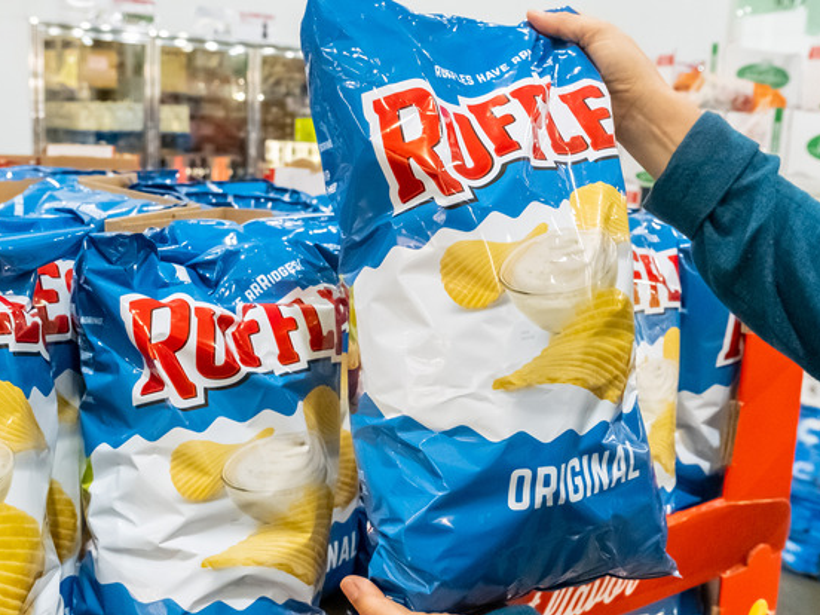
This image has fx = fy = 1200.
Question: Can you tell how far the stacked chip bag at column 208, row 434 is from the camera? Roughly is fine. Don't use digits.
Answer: one thousand one hundred thirty-four millimetres

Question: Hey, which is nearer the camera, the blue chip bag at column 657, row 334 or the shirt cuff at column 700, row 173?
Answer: the shirt cuff

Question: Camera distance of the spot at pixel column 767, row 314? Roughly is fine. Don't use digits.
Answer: one thousand two hundred thirty millimetres

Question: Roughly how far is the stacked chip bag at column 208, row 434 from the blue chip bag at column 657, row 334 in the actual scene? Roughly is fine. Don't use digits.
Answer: five hundred fifty-eight millimetres

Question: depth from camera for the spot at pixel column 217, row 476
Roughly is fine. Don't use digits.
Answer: one thousand one hundred thirty-two millimetres

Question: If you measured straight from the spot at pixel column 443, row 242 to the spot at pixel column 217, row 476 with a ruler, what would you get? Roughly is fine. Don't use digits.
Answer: three hundred eight millimetres

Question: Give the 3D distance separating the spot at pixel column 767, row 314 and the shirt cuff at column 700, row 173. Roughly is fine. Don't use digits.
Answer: one hundred sixty-two millimetres

